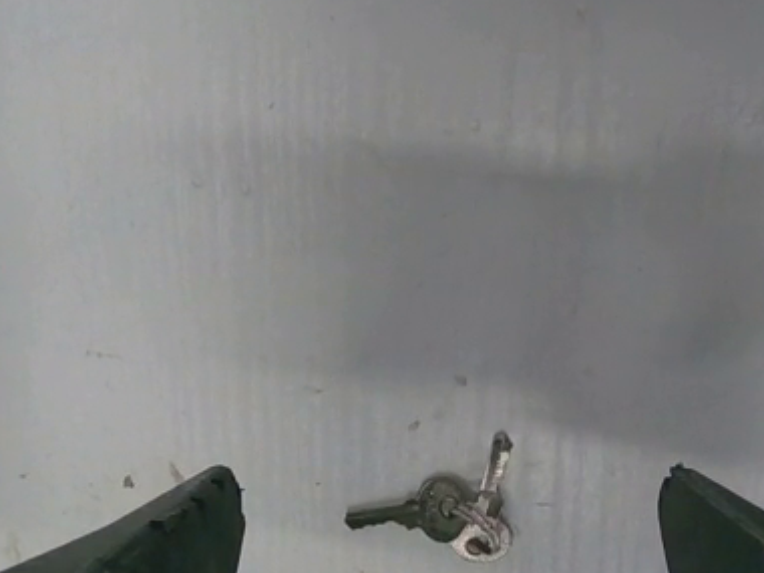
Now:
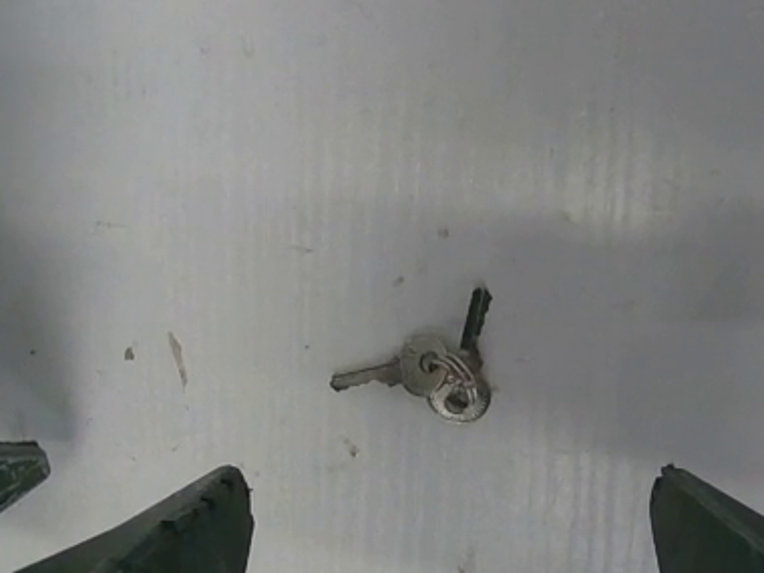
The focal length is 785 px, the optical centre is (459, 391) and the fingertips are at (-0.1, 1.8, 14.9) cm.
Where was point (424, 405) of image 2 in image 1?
[445, 548]
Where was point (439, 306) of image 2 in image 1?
[458, 452]
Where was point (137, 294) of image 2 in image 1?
[134, 425]
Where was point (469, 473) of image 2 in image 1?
out of view
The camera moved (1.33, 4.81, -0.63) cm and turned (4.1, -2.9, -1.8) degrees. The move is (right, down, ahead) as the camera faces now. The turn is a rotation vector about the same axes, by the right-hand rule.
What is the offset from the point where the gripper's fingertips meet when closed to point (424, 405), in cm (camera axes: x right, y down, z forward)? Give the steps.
Match in image 1: (445, 548)
Lens distortion: small
Corrected for the turn = (445, 548) rotated by (-4.1, 2.9, 1.8) degrees = (479, 608)
Disparity in y = 608 - 405 = 203 px
Pixels from centre = 608 - 391 = 217 px
Depth = (focal length · move down - pixels from centre · move ahead) / disparity = (785 · 4.81 - 217 · (-0.63)) / 203 = (3775.85 - (-136.71)) / 203 = 3912.56 / 203 = 19.3 cm
Right of the camera = (x - centre x) · depth / focal length = (424 - 459) · 19.3 / 785 = -0.9 cm
Down from the camera = (y - centre y) · depth / focal length = (405 - 391) · 19.3 / 785 = 0.3 cm
Offset = (right, down, depth) - fingertips = (-0.9, 0.3, 19.3) - (-0.1, 1.8, 14.9) = (-0.8, -1.5, 4.4) cm
Between the fingers? no
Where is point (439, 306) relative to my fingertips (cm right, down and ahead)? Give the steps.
Match in image 1: (458, 452)
Lens distortion: small
Corrected for the turn = (458, 452) rotated by (-4.1, 2.9, 1.8) degrees = (495, 510)
Disparity in y = 510 - 306 = 204 px
Pixels from centre = 510 - 391 = 119 px
Depth = (focal length · move down - pixels from centre · move ahead) / disparity = (785 · 4.81 - 119 · (-0.63)) / 204 = (3775.85 - (-74.97)) / 204 = 3850.82 / 204 = 18.9 cm
Right of the camera = (x - centre x) · depth / focal length = (439 - 459) · 18.9 / 785 = -0.5 cm
Down from the camera = (y - centre y) · depth / focal length = (306 - 391) · 18.9 / 785 = -2.0 cm
Offset = (right, down, depth) - fingertips = (-0.5, -2.0, 18.9) - (-0.1, 1.8, 14.9) = (-0.4, -3.8, 4.0) cm
Between the fingers? no
